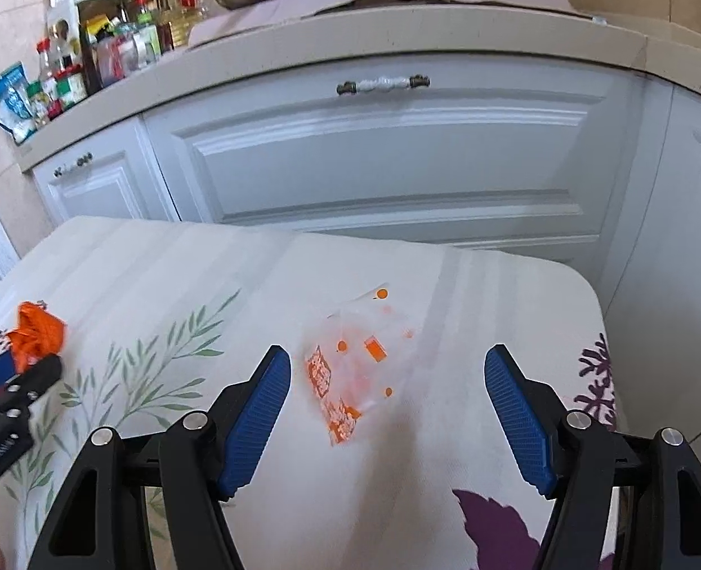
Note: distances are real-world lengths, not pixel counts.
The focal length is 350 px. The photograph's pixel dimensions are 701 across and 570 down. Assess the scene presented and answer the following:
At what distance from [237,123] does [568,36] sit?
18.80 inches

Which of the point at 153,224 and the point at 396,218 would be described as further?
the point at 396,218

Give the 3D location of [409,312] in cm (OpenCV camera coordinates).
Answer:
(3.5, 1.6, 20.2)

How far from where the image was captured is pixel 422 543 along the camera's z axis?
0.108 metres

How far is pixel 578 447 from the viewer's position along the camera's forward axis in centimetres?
6.1

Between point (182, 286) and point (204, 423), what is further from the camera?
point (182, 286)

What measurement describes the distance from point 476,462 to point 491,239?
1.586 ft

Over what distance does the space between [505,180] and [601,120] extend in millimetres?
189

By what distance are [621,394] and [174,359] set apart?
72.3cm

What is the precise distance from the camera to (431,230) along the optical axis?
54.6cm

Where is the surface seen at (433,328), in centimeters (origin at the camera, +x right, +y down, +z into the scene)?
(4.6, 2.5, 19.1)

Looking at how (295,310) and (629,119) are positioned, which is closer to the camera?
(295,310)

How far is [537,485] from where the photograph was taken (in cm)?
6.4

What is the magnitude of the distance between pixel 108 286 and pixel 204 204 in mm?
304

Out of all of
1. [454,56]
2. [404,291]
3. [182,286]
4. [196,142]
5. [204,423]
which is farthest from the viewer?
[196,142]

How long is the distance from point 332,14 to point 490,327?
391 millimetres

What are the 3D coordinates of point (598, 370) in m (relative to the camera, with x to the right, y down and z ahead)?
(0.129, 0.048, 0.145)

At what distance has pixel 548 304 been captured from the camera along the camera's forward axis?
0.187m

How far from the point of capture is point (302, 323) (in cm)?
21.0

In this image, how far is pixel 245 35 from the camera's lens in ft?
1.131

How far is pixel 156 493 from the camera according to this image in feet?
0.438

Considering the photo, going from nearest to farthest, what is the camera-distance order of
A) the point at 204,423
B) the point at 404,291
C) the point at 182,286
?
the point at 204,423
the point at 404,291
the point at 182,286

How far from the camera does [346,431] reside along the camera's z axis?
151 mm
